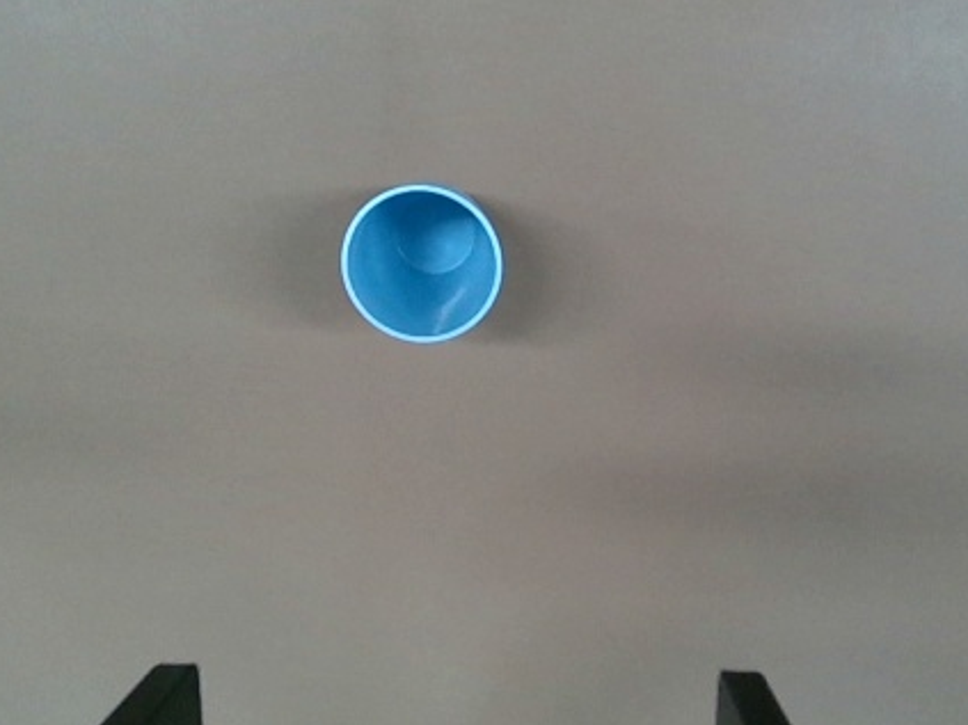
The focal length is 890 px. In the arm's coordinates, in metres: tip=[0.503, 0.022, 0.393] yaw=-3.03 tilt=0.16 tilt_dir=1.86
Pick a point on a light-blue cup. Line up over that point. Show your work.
Light-blue cup: at (419, 250)
Where the gripper would land: (482, 293)
Offset right in the image ≈ -0.037 m
Offset up in the image ≈ 0.027 m
Image right, in the arm's axes = (cos(yaw), sin(yaw)) = (cos(-3.03), sin(-3.03)) = (-0.994, -0.111)
Image up, in the arm's axes = (-sin(yaw), cos(yaw)) = (0.111, -0.994)
Move = offset right × image right + offset up × image up = -0.037 × (-0.994, -0.111) + 0.027 × (0.111, -0.994) = (0.040, -0.023) m
Goal = tip + move = (0.503, 0.022) + (0.040, -0.023) = (0.543, -0.001) m
Length of the move = √(0.040² + (-0.023)²) = 0.046 m
Lined up already (within 0.02 m)? 0.046 ≥ 0.02, so no
